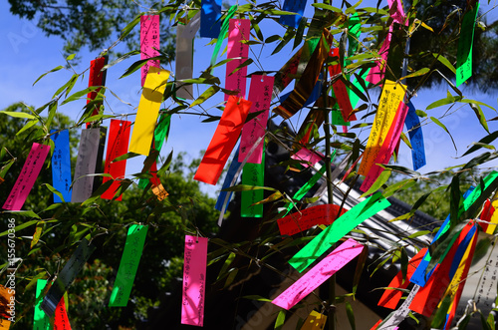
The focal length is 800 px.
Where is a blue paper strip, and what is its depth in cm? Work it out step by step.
Location: (61, 165)
Endpoints: (60, 132), (62, 200)
Apparent size = sqrt((62 - 60)^2 + (200 - 132)^2) = 68 px
True size ≈ 20.6 cm
Distance from the camera = focal length * true size / apparent size = 800 * 20.6 / 68 = 242.4 cm
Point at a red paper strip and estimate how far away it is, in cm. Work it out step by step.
Location: (437, 280)
Endpoints: (419, 313), (470, 222)
Apparent size = sqrt((470 - 419)^2 + (313 - 222)^2) = 104 px
True size ≈ 23.4 cm
Distance from the camera = focal length * true size / apparent size = 800 * 23.4 / 104 = 180.0 cm
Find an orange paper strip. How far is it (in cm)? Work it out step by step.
Location: (223, 140)
Endpoints: (203, 181), (242, 99)
Apparent size = sqrt((242 - 203)^2 + (181 - 99)^2) = 91 px
True size ≈ 22.9 cm
Distance from the camera = focal length * true size / apparent size = 800 * 22.9 / 91 = 201.3 cm
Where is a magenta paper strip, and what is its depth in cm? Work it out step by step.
Location: (194, 281)
Endpoints: (192, 324), (196, 237)
Apparent size = sqrt((196 - 192)^2 + (324 - 237)^2) = 87 px
True size ≈ 22.7 cm
Distance from the camera = focal length * true size / apparent size = 800 * 22.7 / 87 = 208.7 cm
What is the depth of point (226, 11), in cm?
224.5
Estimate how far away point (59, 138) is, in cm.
243.6
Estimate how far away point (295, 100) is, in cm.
205.7
